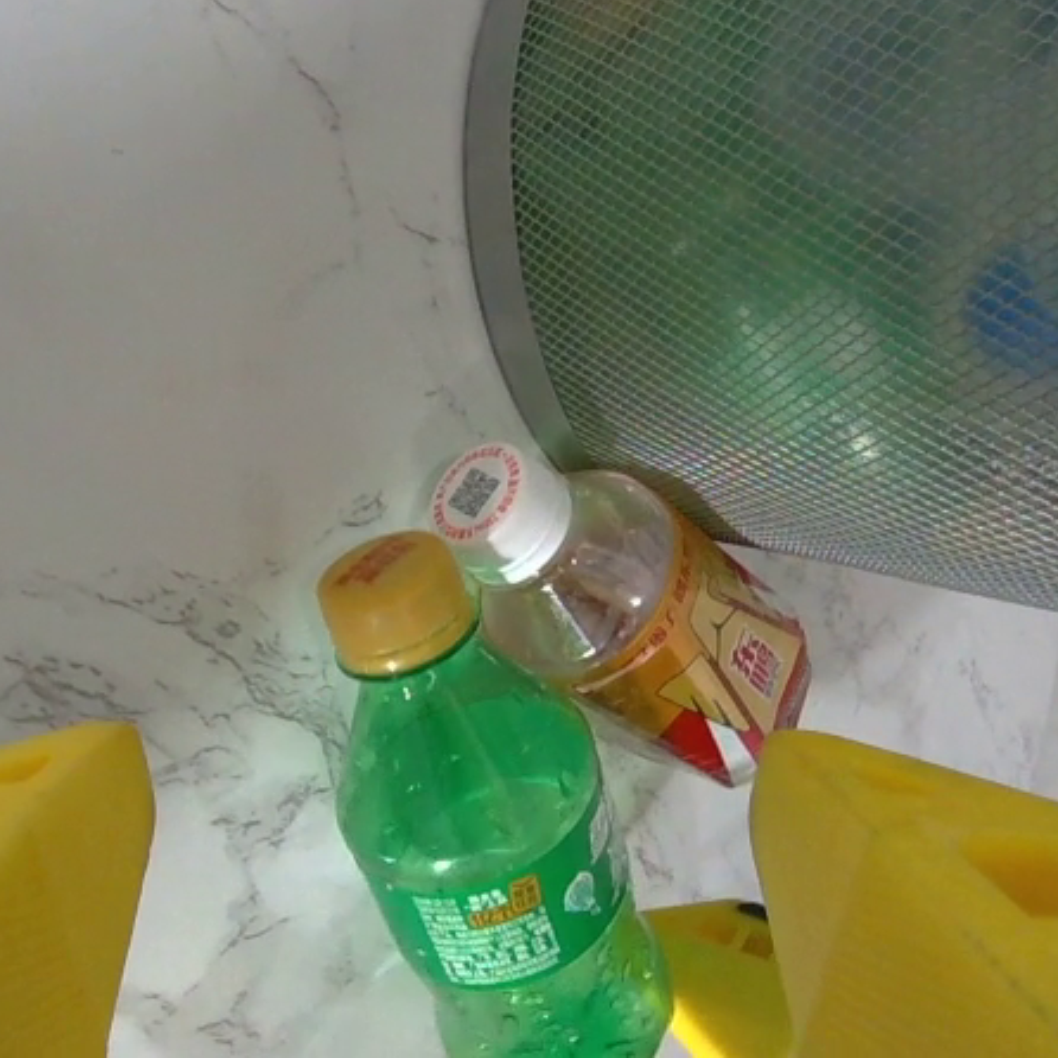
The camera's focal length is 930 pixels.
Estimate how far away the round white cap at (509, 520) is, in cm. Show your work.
Actual span: about 3.2 cm
Opposite edges: (447, 474), (554, 553)
Span in the image = sqrt((554 - 447)^2 + (553 - 474)^2) = 133 px
Depth = focal length * actual span / span in the image = 930 * 3.2 / 133 = 22.4 cm
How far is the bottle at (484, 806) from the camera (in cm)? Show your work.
Actual span: about 5.5 cm
Opposite edges: (352, 849), (599, 770)
Span in the image = sqrt((599 - 352)^2 + (849 - 770)^2) = 259 px
Depth = focal length * actual span / span in the image = 930 * 5.5 / 259 = 19.7 cm
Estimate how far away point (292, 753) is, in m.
0.220
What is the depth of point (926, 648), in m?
0.492
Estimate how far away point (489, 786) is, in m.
0.186
